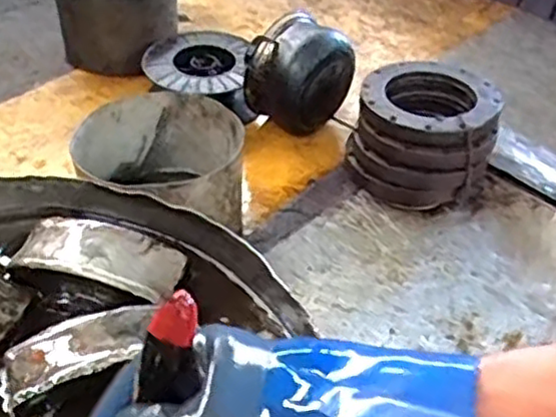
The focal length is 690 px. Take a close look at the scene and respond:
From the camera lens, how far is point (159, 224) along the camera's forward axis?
27.40 inches

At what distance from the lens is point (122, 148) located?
4.109ft

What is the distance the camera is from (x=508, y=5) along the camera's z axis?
6.616 feet

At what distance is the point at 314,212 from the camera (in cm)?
122.1

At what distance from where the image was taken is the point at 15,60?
5.211ft

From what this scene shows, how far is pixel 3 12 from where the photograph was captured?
1767mm

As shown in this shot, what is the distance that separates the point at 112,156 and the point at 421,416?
3.325 ft

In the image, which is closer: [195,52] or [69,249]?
[69,249]

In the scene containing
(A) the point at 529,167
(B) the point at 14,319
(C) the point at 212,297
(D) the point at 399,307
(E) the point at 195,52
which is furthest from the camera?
(E) the point at 195,52

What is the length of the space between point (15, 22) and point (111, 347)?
1409 mm

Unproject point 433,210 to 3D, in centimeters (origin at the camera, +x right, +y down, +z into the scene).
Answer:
(28.3, 0.3, 125.8)

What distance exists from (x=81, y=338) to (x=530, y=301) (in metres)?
0.817

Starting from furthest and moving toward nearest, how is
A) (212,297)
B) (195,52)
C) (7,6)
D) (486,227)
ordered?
(7,6) → (195,52) → (486,227) → (212,297)

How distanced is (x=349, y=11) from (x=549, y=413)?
167.5 cm

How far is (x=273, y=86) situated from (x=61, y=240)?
782mm

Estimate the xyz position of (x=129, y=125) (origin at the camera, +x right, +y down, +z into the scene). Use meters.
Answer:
(-0.266, -0.148, 1.248)

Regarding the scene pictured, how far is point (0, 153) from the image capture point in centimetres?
134.3

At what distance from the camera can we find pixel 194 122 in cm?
124.8

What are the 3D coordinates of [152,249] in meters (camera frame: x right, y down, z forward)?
(-0.116, 0.038, 0.643)

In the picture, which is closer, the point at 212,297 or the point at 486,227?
the point at 212,297

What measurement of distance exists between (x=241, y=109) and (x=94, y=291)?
90.3cm

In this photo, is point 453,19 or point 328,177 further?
point 453,19

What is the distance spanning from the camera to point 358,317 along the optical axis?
107.0cm
